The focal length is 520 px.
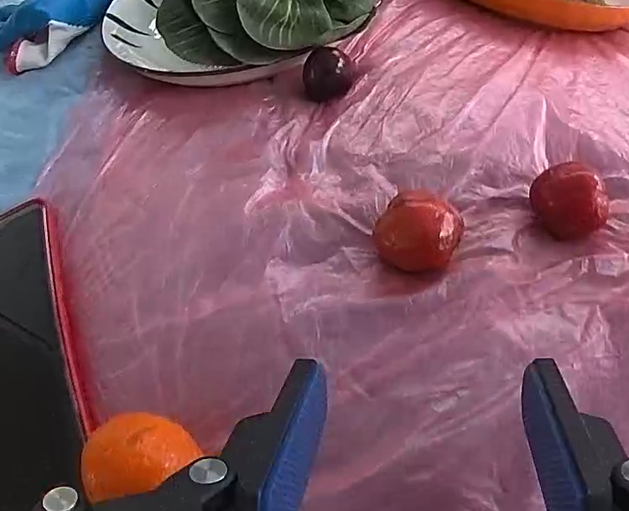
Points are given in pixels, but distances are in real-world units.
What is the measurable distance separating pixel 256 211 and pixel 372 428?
0.102 meters

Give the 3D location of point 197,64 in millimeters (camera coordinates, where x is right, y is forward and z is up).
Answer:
(-65, 257, 100)

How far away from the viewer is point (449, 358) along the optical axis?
0.564 feet

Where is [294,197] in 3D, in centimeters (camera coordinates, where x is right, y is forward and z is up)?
(-0.9, 21.8, 2.4)

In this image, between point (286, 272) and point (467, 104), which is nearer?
point (286, 272)

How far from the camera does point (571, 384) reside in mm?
158

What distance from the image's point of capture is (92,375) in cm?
19.1

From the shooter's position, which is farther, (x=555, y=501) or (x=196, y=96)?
(x=196, y=96)

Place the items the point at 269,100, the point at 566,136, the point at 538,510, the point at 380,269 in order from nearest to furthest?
the point at 538,510 < the point at 380,269 < the point at 566,136 < the point at 269,100

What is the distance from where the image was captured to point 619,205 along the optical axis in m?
0.197

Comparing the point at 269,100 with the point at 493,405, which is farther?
the point at 269,100

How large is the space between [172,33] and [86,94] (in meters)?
0.076

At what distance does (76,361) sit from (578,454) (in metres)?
0.187

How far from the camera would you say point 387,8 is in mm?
300

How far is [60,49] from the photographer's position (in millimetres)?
304

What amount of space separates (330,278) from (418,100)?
107mm

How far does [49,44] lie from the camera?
11.46 inches

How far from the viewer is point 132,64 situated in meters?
0.269

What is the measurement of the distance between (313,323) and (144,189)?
0.353 ft

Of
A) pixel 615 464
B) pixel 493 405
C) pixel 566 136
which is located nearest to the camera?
pixel 615 464

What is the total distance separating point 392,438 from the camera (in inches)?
6.33

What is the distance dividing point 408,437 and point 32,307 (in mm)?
166

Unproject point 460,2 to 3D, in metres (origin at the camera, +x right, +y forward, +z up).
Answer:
(0.093, 0.308, 0.171)
